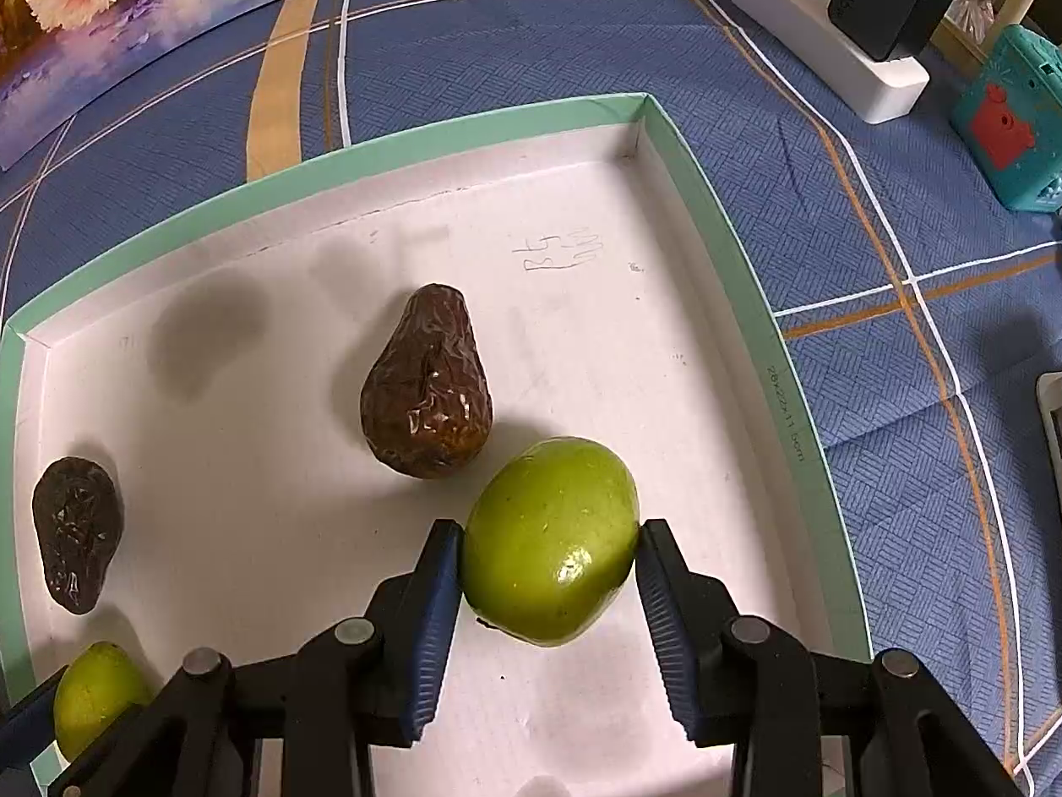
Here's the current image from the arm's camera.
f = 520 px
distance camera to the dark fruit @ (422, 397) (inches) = 4.7
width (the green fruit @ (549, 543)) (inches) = 1.3
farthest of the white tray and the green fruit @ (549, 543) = white tray
